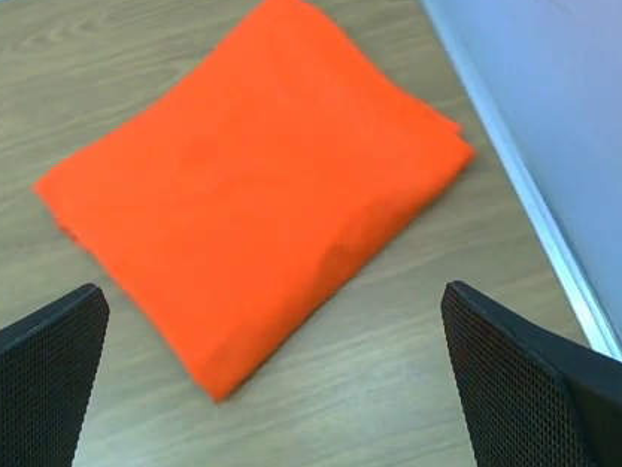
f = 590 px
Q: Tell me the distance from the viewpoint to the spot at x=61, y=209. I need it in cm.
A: 40.6 cm
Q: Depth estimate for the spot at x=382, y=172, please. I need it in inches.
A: 16.1 in
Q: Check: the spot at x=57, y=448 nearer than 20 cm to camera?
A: yes
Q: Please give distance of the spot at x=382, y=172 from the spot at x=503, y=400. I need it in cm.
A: 30.7 cm
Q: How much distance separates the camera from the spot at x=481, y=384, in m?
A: 0.124 m
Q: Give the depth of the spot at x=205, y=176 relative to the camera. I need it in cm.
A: 41.2 cm
